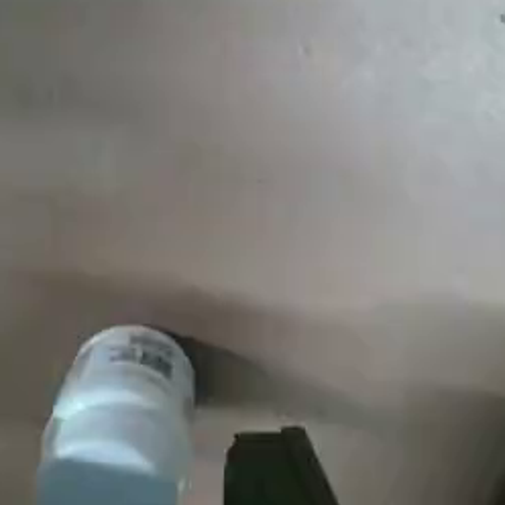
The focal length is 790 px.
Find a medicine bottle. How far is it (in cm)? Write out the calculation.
Position in the image: (117, 449)
Endpoints: (44, 436), (189, 457)
Span in pixels = sqrt((189 - 44)**2 + (457 - 436)**2) = 147 px
Actual span ~ 3.0 cm
Distance = focal length * actual span / span in pixels = 790 * 3.0 / 147 = 16.1 cm
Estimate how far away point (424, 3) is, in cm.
18.1
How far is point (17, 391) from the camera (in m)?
0.214
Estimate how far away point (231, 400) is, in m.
0.209
